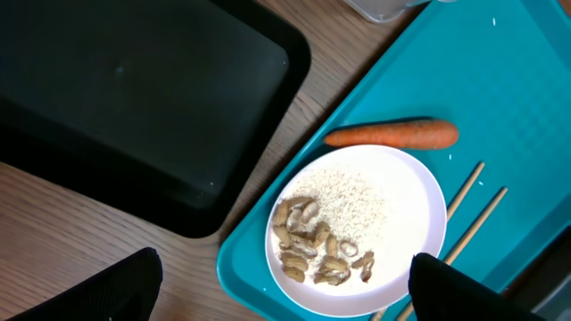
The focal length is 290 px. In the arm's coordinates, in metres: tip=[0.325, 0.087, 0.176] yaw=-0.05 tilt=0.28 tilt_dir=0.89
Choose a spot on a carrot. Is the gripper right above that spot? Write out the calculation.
Carrot: pixel (419, 134)
Where the gripper would land: (253, 156)
Offset right in the picture ~ 0.154 m
Offset up in the picture ~ 0.020 m
Picture right, in the arm's axes = (cos(yaw), sin(yaw)) = (cos(-0.05), sin(-0.05)) = (0.999, -0.050)
Picture up, in the arm's axes = (-sin(yaw), cos(yaw)) = (0.050, 0.999)
Move = offset right * picture right + offset up * picture up = 0.154 * (0.999, -0.050) + 0.020 * (0.050, 0.999) = (0.155, 0.012) m
Target = tip + move = (0.325, 0.087) + (0.155, 0.012) = (0.480, 0.099) m
Length of the move = sqrt(0.155**2 + 0.012**2) = 0.155 m
Lined up (within 0.02 m)? 0.155 >= 0.02, so no
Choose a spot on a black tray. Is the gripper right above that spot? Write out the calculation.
Black tray: pixel (149, 85)
Where the gripper would land: (253, 156)
Offset right in the picture ~ -0.084 m
Offset up in the picture ~ 0.061 m
Picture right, in the arm's axes = (cos(yaw), sin(yaw)) = (cos(-0.05), sin(-0.05)) = (0.999, -0.050)
Picture up, in the arm's axes = (-sin(yaw), cos(yaw)) = (0.050, 0.999)
Move = offset right * picture right + offset up * picture up = -0.084 * (0.999, -0.050) + 0.061 * (0.050, 0.999) = (-0.081, 0.065) m
Target = tip + move = (0.325, 0.087) + (-0.081, 0.065) = (0.244, 0.152) m
Length of the move = sqrt((-0.081)**2 + 0.065**2) = 0.104 m
Lined up (within 0.02 m)? 0.104 >= 0.02, so no
